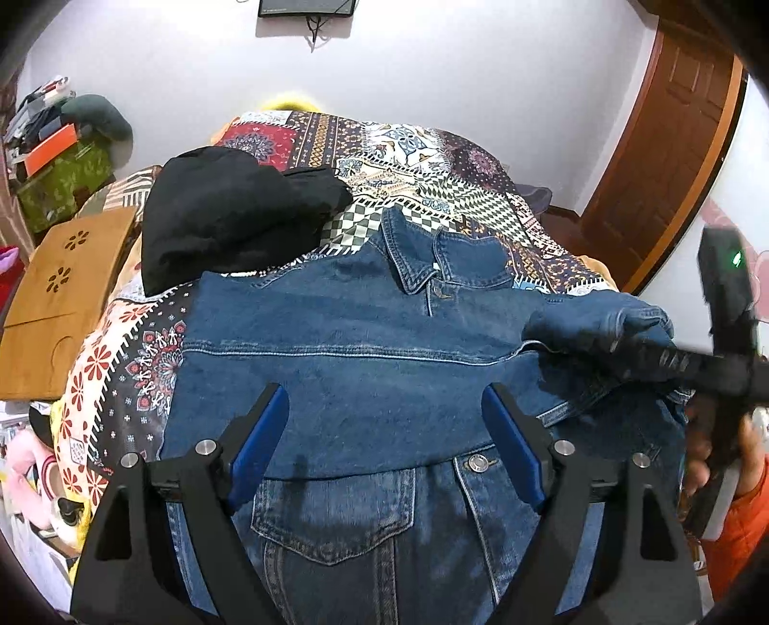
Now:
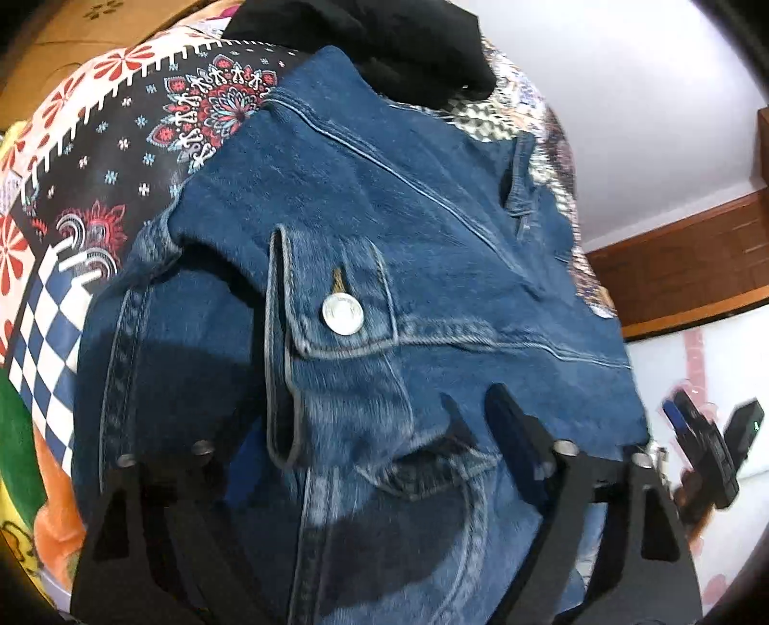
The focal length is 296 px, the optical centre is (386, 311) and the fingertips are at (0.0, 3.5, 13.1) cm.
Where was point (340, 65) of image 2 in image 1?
[214, 286]
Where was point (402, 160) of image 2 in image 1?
[278, 337]
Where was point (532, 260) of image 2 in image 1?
[455, 315]
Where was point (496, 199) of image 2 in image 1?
[391, 292]
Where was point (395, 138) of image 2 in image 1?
[271, 318]
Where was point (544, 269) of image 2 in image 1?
[478, 311]
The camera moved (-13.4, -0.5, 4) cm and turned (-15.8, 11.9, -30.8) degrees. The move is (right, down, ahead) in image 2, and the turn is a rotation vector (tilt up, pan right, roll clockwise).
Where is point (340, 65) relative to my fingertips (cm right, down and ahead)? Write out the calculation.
In image 1: (214, 286)
Lens distortion: too large to triangulate
Depth ≈ 16.6 cm
Right of the camera ≈ -3.5 cm
Down from the camera ≈ -18.9 cm
Offset = (right, down, depth) − fingertips = (-3.5, -18.9, 16.6) − (0.0, 3.5, 13.1) = (-3.5, -22.4, 3.5) cm
Would closing now pinch that exact spot? no
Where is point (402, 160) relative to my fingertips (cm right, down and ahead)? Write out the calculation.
In image 1: (278, 337)
Lens distortion: small
With the camera's turn undone = (278, 337) rotated by (15.8, -11.9, 30.8) degrees = (223, 170)
Parallax in x = 223 − 402 = -179 px
Pixels from centre = 223 − 386 = -163 px
Depth = (focal length × move right − pixels from centre × move ahead) / parallax = (296 × (-13.4) − (-163) × 4) / (-179) = (-3966.4 − (-652)) / (-179) = -3314.4 / (-179) = 18.5 cm
Right of the camera ≈ 1.1 cm
Down from the camera ≈ -10.4 cm
Offset = (right, down, depth) − fingertips = (1.1, -10.4, 18.5) − (0.0, 3.5, 13.1) = (1.1, -13.9, 5.4) cm
Would closing now pinch that exact spot? no
